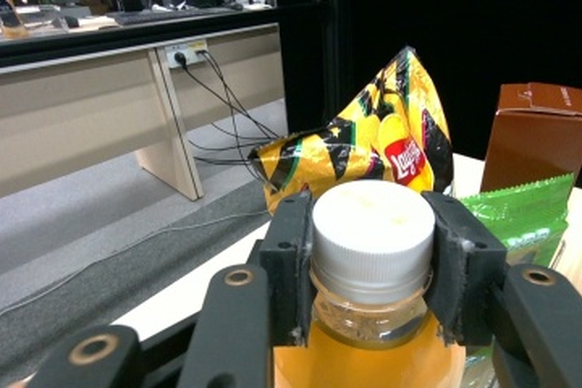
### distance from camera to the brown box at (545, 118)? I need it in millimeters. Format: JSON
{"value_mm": 187}

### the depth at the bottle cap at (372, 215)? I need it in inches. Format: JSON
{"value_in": 3.5}

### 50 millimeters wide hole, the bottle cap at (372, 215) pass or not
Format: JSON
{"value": true}

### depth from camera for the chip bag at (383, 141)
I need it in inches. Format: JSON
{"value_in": 7.9}

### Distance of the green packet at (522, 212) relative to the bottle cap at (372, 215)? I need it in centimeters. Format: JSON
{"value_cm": 13.8}

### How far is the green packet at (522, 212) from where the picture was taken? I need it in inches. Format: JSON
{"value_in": 7.5}

